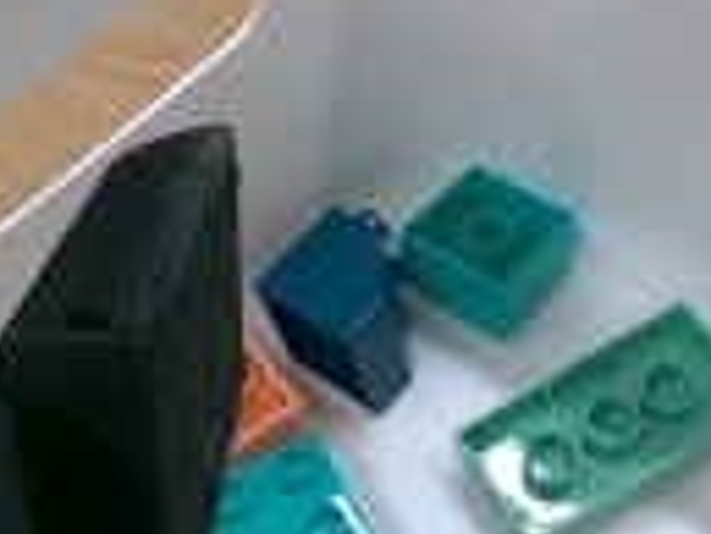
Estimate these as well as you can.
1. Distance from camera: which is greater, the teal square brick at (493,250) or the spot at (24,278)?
The teal square brick at (493,250)
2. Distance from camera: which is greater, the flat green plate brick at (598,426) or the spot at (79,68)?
The spot at (79,68)
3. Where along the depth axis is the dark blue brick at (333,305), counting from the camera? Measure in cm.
27.5 cm
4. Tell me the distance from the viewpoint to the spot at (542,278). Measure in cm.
29.2 cm
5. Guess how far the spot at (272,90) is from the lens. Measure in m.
0.273 m
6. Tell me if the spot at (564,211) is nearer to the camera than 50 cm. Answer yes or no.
Yes
